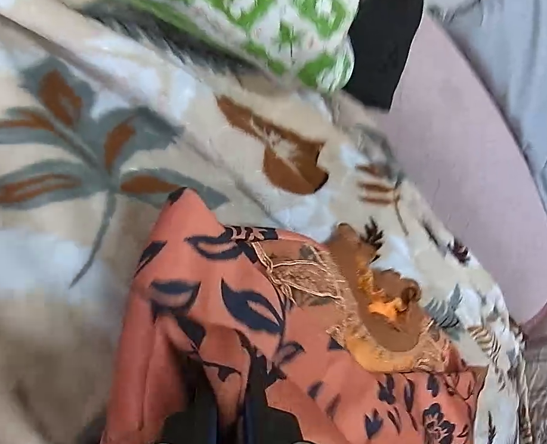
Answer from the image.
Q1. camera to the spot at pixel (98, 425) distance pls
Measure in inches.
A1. Approximately 4.7 inches.

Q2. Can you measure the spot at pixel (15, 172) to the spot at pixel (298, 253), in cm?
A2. It's about 17.2 centimeters.

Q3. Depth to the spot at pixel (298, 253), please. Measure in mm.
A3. The spot at pixel (298, 253) sits about 234 millimeters away.

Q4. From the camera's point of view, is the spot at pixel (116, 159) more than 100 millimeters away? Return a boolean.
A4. True

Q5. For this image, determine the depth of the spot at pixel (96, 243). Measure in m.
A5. It's 0.157 meters away.

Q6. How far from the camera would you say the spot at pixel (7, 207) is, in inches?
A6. Close to 5.3 inches.

